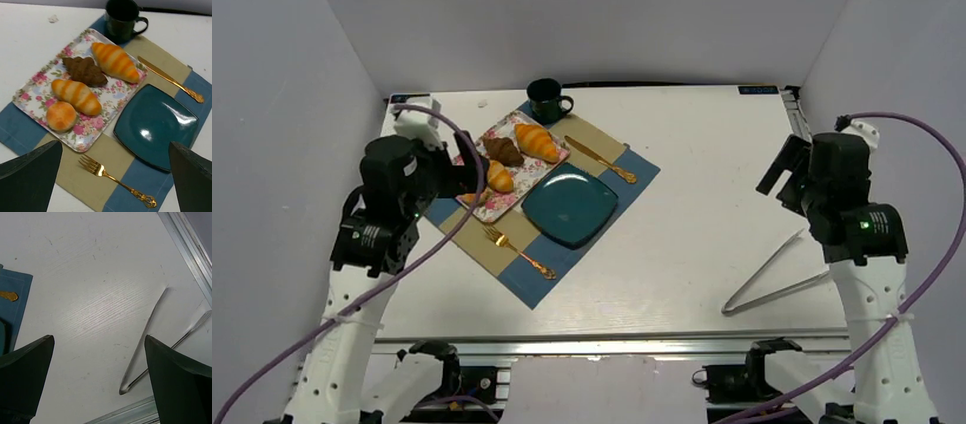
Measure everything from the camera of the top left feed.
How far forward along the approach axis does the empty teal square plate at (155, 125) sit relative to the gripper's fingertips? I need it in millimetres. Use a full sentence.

Only counting the approach direction, the empty teal square plate at (155, 125) is forward of the fingertip plane by 228 millimetres.

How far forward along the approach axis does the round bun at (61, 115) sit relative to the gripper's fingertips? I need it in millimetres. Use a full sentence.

Only counting the approach direction, the round bun at (61, 115) is forward of the fingertip plane by 201 millimetres.

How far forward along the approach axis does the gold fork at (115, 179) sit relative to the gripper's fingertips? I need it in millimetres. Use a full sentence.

Only counting the approach direction, the gold fork at (115, 179) is forward of the fingertip plane by 102 millimetres.

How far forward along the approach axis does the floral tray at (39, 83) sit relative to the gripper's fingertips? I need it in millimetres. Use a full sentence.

Only counting the approach direction, the floral tray at (39, 83) is forward of the fingertip plane by 296 millimetres.

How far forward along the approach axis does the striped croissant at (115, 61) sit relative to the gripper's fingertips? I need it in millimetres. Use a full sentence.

Only counting the approach direction, the striped croissant at (115, 61) is forward of the fingertip plane by 351 millimetres.

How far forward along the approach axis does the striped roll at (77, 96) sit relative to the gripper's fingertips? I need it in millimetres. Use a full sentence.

Only counting the approach direction, the striped roll at (77, 96) is forward of the fingertip plane by 250 millimetres.

